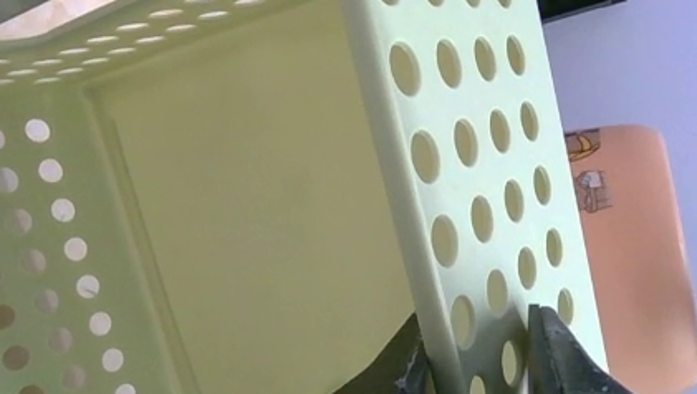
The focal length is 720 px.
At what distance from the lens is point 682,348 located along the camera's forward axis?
0.436m

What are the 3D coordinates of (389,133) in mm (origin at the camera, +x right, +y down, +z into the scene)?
(7, -10, 117)

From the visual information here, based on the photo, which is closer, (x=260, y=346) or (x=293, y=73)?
(x=293, y=73)

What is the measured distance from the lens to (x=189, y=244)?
0.871ft

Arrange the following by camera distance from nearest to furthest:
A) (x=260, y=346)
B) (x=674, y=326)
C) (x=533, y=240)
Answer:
(x=533, y=240) → (x=260, y=346) → (x=674, y=326)

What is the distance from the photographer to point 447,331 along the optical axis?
120 millimetres

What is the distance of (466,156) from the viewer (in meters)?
0.137

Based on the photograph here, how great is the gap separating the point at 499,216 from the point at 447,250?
0.022 meters

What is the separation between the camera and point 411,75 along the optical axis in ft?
0.413

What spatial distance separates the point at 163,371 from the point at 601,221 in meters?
0.285

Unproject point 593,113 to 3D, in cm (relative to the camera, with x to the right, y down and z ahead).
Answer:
(28.3, -9.8, 79.7)

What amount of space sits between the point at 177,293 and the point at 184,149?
0.054m

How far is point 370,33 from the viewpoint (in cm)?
11.6

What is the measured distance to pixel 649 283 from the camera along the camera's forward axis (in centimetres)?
42.9

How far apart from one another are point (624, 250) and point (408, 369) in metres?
0.368

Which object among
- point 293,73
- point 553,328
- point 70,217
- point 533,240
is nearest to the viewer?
point 553,328

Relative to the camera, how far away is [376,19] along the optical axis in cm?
11.6

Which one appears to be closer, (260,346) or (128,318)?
(260,346)

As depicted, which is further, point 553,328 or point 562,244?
point 562,244

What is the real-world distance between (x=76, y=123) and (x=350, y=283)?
0.399 ft

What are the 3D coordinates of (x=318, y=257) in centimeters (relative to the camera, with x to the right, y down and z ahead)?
(-0.8, 1.9, 23.2)

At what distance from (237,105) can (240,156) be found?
0.017m

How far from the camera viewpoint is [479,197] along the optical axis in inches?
5.31
